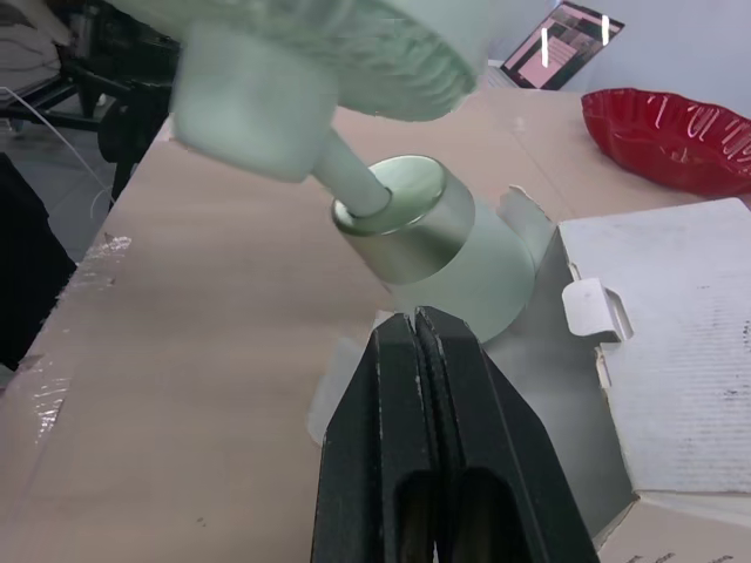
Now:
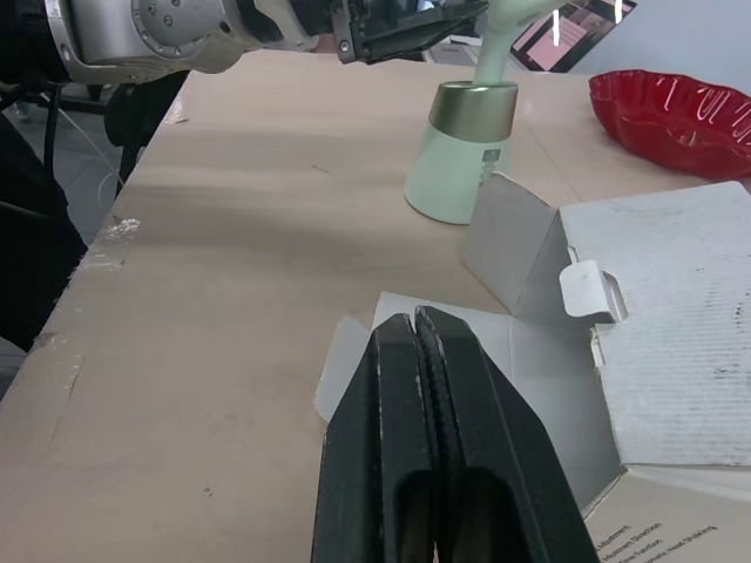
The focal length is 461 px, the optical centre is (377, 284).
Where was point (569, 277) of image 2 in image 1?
[572, 295]
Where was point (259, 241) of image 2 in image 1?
[253, 259]
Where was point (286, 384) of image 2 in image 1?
[281, 407]
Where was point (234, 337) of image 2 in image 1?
[227, 358]
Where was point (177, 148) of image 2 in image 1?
[171, 165]
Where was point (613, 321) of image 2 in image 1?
[618, 341]
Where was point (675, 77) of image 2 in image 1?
[665, 96]
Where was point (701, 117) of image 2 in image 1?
[691, 135]
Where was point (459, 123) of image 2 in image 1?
moved
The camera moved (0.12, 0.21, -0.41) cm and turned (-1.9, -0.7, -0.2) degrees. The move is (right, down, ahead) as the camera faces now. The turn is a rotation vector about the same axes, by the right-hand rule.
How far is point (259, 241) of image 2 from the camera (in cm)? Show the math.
In image 1: (253, 259)
Lens distortion: small
With the camera's turn undone = (253, 259) rotated by (1.9, 0.7, 0.2) degrees = (259, 243)
Disparity in y = 243 - 241 = 2 px, too small to triangulate
Estimated depth: about 28.5 cm
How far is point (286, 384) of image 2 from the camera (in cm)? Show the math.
In image 1: (281, 407)
Lens distortion: small
With the camera's turn undone = (281, 407) rotated by (1.9, 0.7, 0.2) degrees = (287, 390)
Disparity in y = 390 - 384 = 6 px, too small to triangulate
Estimated depth: about 20.8 cm
